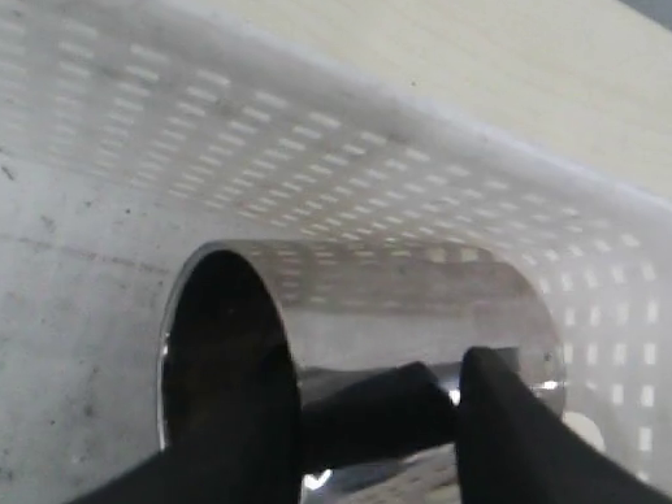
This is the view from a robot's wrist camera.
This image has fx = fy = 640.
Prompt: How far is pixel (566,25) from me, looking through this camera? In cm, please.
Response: Close to 24.7 cm.

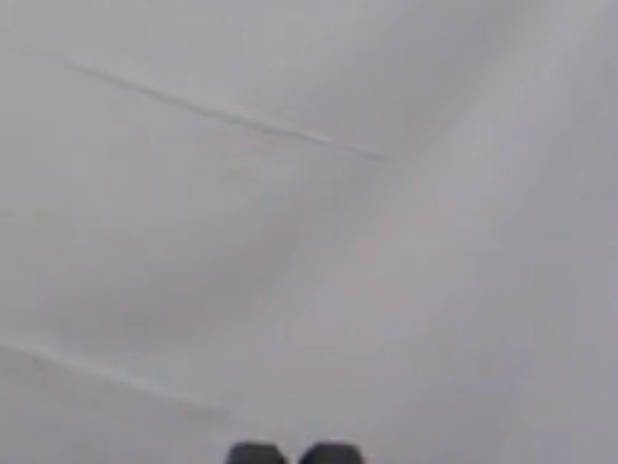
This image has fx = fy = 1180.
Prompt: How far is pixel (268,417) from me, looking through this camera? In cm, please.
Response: Close to 100.9 cm.

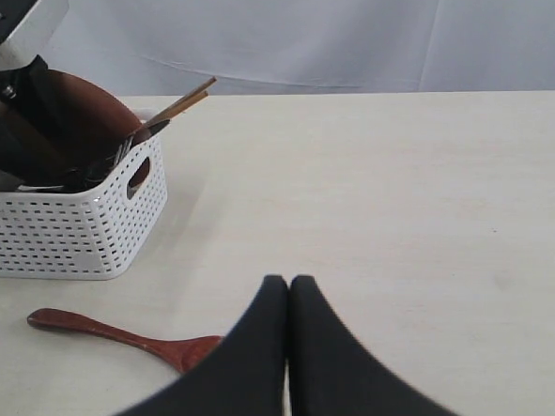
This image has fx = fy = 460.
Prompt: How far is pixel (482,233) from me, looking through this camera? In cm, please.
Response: Close to 40.2 cm.

